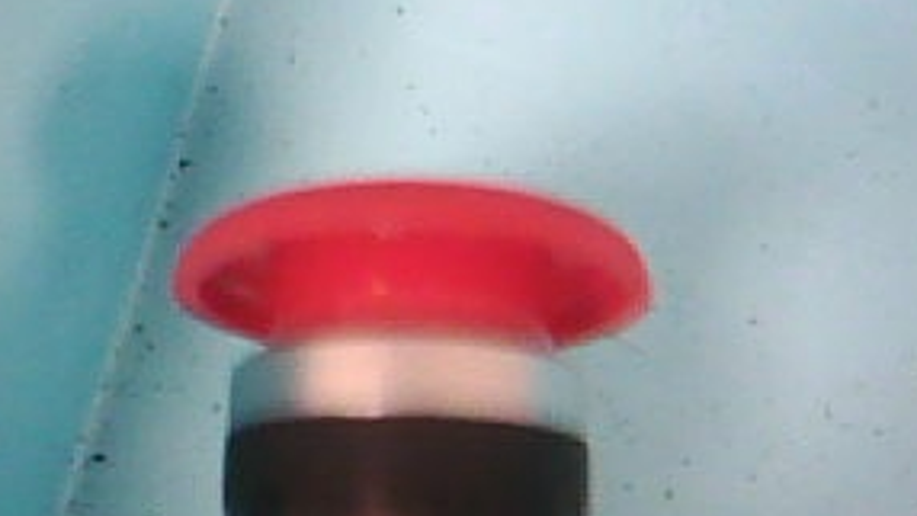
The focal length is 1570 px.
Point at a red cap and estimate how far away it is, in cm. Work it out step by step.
Location: (408, 254)
Endpoints: (181, 259), (643, 264)
Apparent size = √((643 - 181)² + (264 - 259)²) = 462 px
Real size ≈ 3.7 cm
Distance from the camera = focal length × real size / apparent size = 1570 × 3.7 / 462 = 12.6 cm
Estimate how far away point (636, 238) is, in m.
0.199
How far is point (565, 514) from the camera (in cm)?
11.9
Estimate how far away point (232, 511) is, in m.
0.121
